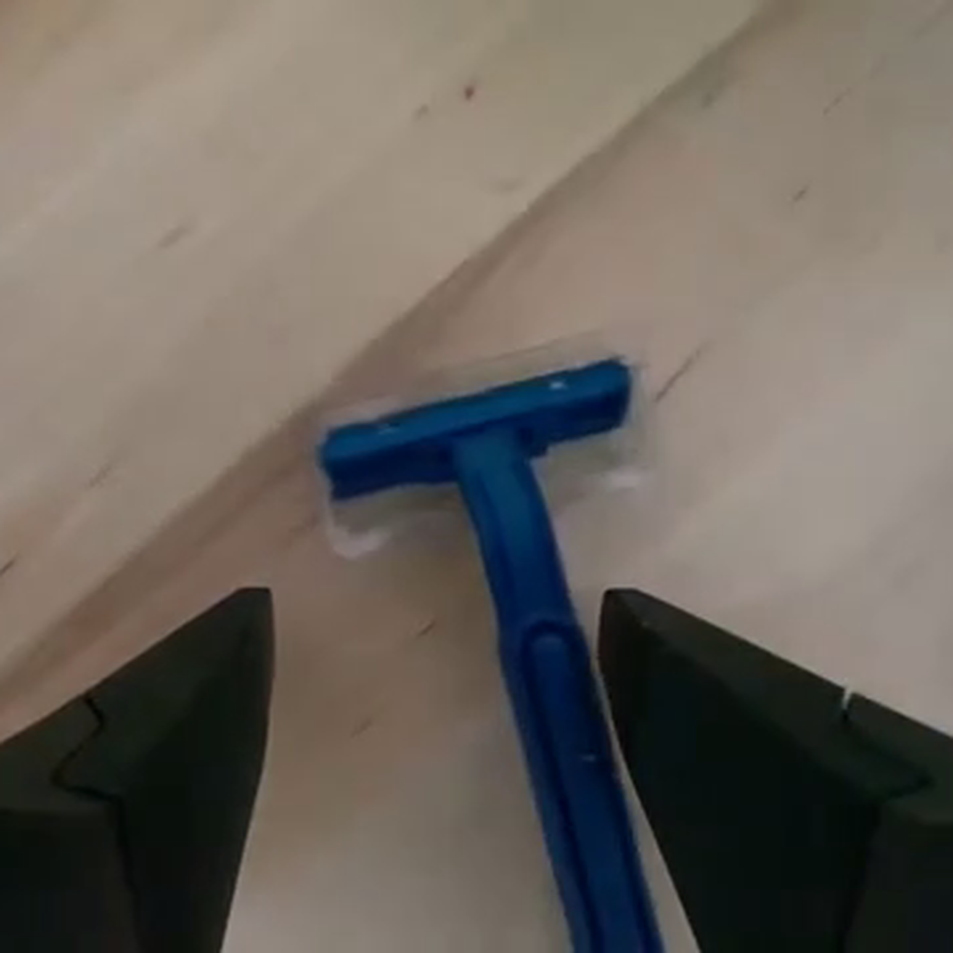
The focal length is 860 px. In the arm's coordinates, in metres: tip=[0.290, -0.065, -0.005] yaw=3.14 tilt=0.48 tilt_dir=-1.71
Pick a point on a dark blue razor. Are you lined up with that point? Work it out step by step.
Dark blue razor: at (467, 440)
Going straight down, the gripper lands at: (435, 631)
Error right in the image: about 0.003 m
Error up in the image: about 0.024 m
Image right, in the arm's axes = (cos(yaw), sin(yaw)) = (cos(3.14), sin(3.14)) = (-1.000, 0.002)
Image up, in the arm's axes = (-sin(yaw), cos(yaw)) = (-0.002, -1.000)
Move = error right * image right + error up * image up = 0.003 * (-1.000, 0.002) + 0.024 * (-0.002, -1.000) = (-0.003, -0.024) m
New position = tip + move = (0.290, -0.065) + (-0.003, -0.024) = (0.287, -0.089) m
Distance to move = sqrt((-0.003)^2 + (-0.024)^2) = 0.024 m
Lined up (within 0.02 m)? 0.024 >= 0.02, so no
